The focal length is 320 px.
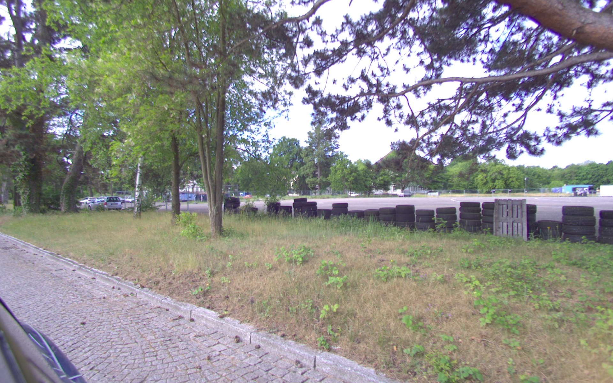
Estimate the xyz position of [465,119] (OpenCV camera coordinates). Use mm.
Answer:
(4119, -1729, 8023)

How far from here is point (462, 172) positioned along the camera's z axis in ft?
26.2

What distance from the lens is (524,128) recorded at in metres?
8.13

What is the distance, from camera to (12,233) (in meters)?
13.0

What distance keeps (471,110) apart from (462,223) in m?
3.33

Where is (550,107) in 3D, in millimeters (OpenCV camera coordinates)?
(7129, -2330, 9144)

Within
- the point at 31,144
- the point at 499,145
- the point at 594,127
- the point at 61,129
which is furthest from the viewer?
the point at 61,129

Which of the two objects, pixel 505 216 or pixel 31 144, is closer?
pixel 505 216

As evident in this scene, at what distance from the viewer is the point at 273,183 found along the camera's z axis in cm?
1386

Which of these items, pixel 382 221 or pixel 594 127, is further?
pixel 382 221

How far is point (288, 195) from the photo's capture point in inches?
546

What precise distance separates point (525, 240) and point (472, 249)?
268 centimetres

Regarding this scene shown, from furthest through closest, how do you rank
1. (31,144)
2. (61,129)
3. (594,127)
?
(61,129) → (31,144) → (594,127)

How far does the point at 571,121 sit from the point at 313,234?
681cm

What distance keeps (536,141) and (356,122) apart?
481 cm

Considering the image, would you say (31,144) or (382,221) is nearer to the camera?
(382,221)

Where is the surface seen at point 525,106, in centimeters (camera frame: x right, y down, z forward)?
(628, -230, 893)

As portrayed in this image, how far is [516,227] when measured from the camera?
28.9 feet

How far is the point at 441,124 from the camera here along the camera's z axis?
24.5 ft

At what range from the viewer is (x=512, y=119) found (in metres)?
7.79

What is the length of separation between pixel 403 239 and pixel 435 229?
1.86 metres

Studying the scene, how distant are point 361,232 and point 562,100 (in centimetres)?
657

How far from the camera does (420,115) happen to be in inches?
335
